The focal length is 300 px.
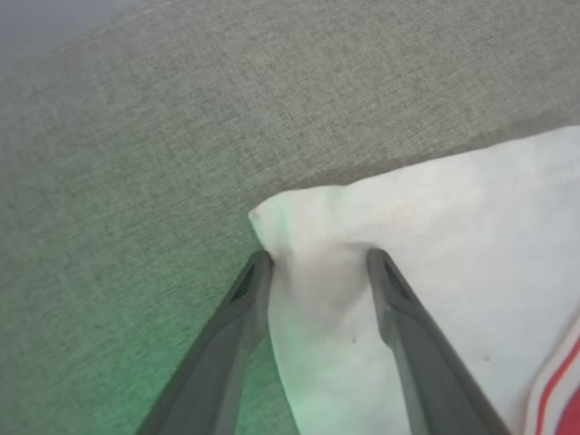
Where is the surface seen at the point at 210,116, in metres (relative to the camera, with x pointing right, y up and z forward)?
(-0.028, 0.036, 0.107)

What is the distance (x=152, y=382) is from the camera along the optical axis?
0.358 ft

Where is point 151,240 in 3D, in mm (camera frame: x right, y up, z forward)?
(-47, -8, 108)

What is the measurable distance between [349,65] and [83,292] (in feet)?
0.401

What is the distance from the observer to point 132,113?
0.349 ft

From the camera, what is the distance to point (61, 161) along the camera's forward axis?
10.6 cm

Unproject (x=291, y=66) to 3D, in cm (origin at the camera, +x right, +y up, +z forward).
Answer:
(0.0, 5.5, 10.7)

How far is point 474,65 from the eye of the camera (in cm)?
10.9

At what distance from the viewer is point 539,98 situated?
0.110 meters

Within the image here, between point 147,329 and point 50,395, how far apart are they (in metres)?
0.039

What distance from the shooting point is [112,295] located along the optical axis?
0.356 ft

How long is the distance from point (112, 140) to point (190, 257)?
0.155 feet

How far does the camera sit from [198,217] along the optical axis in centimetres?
10.8

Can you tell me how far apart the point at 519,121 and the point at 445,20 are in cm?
5.1

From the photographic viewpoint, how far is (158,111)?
0.349 ft

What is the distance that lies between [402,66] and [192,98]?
0.256ft

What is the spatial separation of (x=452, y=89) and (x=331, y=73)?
4.8cm

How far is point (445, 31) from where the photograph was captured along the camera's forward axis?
0.108 meters
